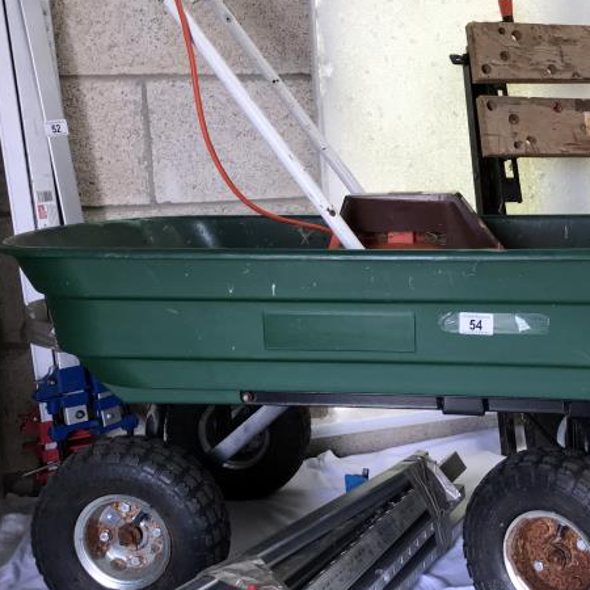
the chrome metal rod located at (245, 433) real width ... 0.1 ft
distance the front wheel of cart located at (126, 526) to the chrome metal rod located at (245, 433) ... 0.7 ft
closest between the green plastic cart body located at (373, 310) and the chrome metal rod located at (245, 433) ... the green plastic cart body
